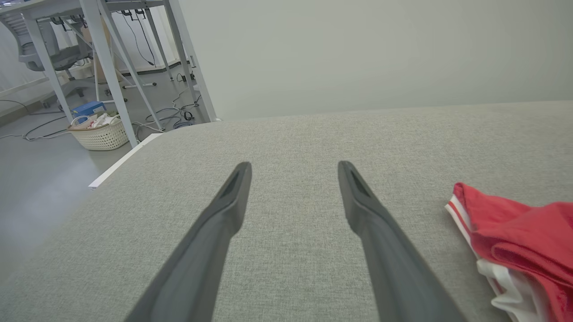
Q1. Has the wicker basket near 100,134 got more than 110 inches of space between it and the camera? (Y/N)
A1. N.

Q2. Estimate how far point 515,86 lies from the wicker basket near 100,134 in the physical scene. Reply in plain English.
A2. They're about 70.0 inches apart.

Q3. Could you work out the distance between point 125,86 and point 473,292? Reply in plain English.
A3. Straight line: 120.5 inches.

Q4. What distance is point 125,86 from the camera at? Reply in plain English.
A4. About 93.4 inches from the camera.

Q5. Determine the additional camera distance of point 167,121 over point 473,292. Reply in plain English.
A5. by 52.6 inches

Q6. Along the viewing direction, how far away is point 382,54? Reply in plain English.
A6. The camera is 22.7 inches from point 382,54.

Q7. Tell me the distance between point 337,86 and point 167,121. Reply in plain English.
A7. Roughly 50.8 inches in a straight line.

